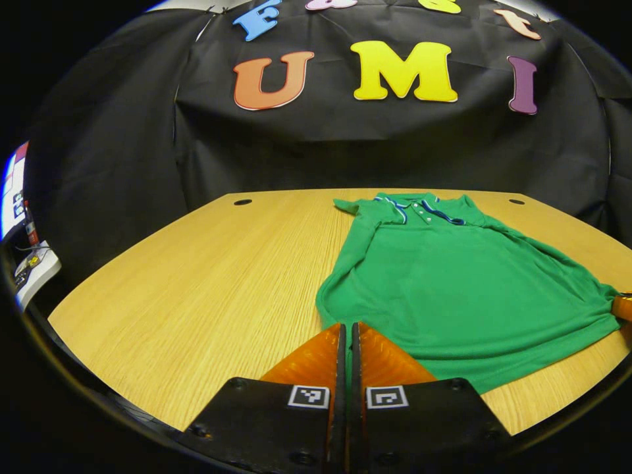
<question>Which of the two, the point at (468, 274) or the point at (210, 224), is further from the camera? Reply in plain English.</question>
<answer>Of the point at (468, 274) and the point at (210, 224), the one farther from the camera is the point at (210, 224).</answer>
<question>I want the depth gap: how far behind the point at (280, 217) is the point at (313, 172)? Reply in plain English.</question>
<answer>From the camera, the point at (313, 172) is more distant than the point at (280, 217) by 25.4 cm.</answer>
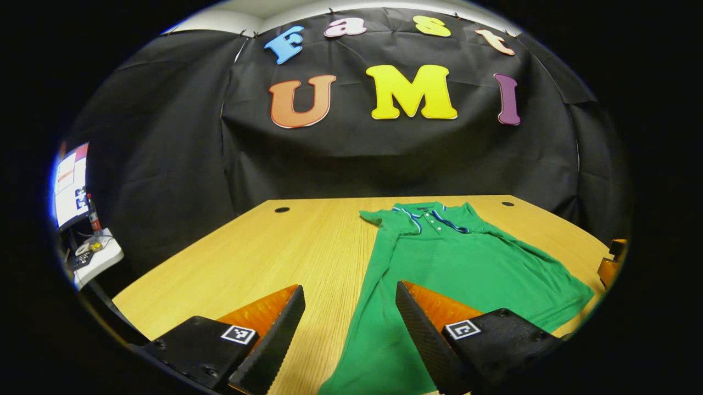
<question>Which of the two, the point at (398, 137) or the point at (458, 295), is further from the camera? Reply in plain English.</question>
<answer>Of the point at (398, 137) and the point at (458, 295), the one farther from the camera is the point at (398, 137).</answer>
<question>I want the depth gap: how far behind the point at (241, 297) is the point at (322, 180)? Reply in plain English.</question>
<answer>From the camera, the point at (322, 180) is more distant than the point at (241, 297) by 52.1 cm.</answer>
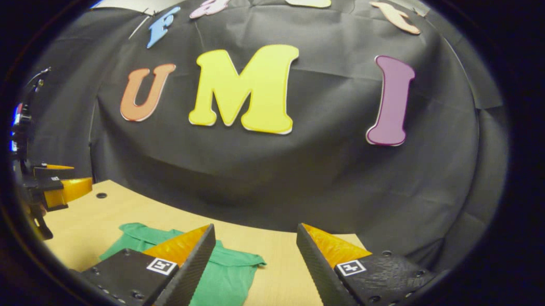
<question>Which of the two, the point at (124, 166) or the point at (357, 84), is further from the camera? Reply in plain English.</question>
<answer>Of the point at (124, 166) and the point at (357, 84), the one farther from the camera is the point at (124, 166).</answer>
